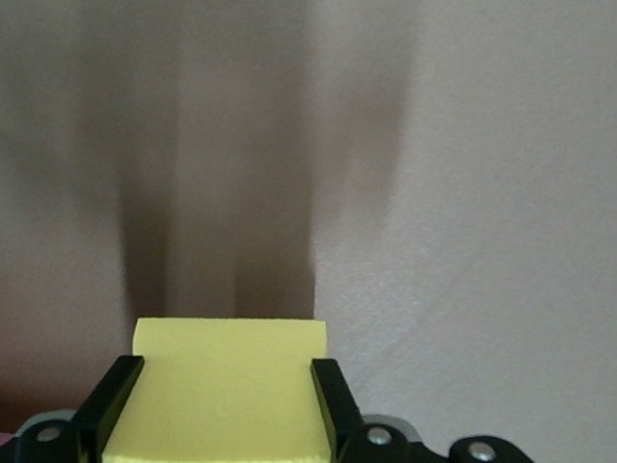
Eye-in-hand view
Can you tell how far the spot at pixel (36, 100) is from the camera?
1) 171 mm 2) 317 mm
1) 171 mm
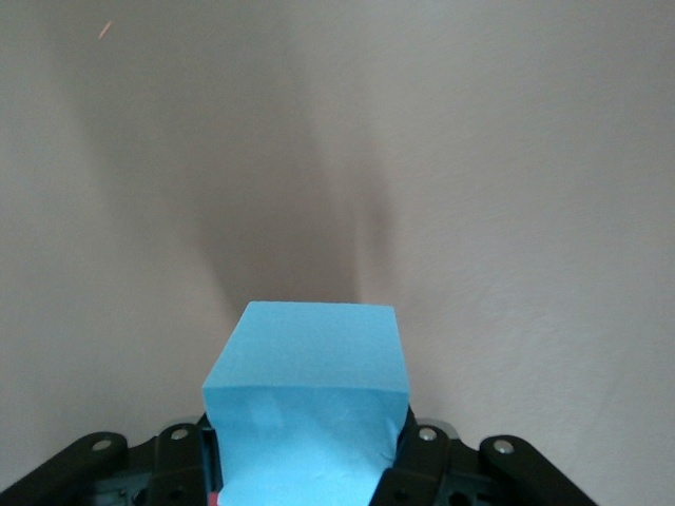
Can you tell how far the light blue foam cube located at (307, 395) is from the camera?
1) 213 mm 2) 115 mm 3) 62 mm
2) 115 mm
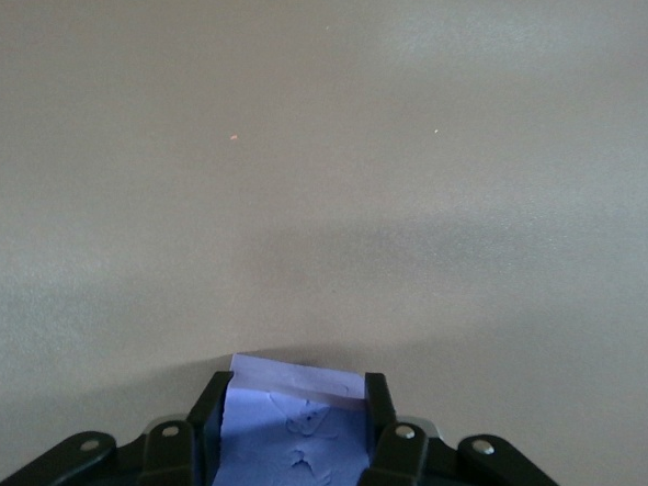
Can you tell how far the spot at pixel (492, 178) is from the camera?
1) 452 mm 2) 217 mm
2) 217 mm
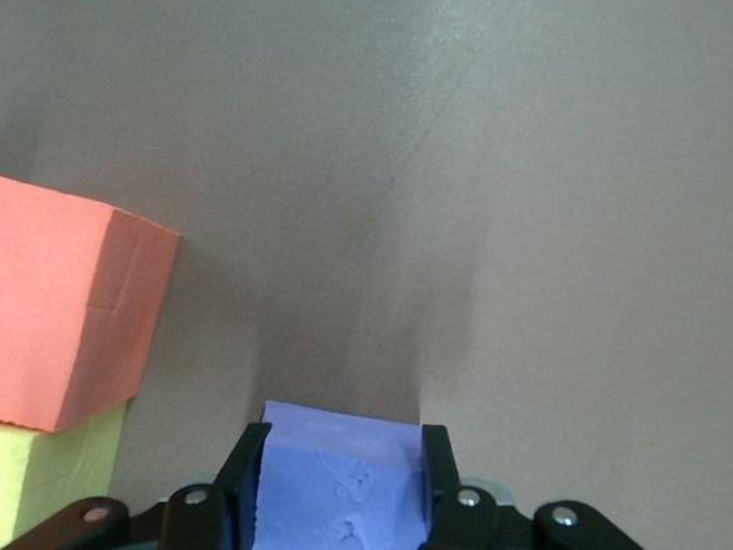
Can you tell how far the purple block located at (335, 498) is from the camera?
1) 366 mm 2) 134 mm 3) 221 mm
2) 134 mm
